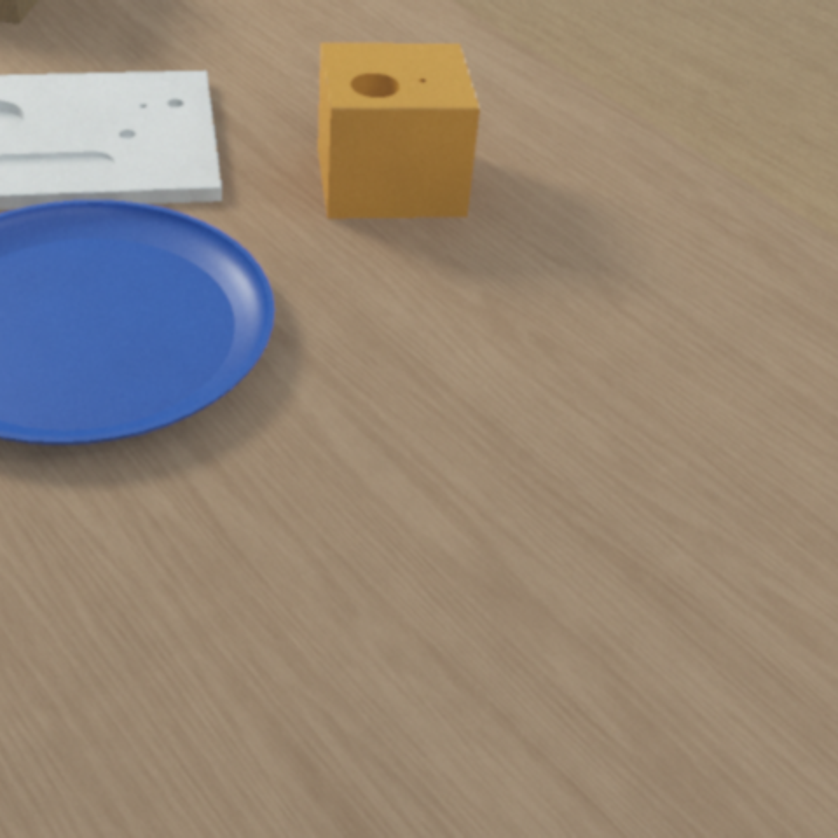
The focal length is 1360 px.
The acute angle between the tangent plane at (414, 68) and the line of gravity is 90 degrees.
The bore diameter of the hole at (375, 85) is 2.5 cm.
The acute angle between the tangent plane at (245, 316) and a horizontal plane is 23 degrees.
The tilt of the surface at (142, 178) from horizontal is 0 degrees.
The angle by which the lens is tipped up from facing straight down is 47 degrees.
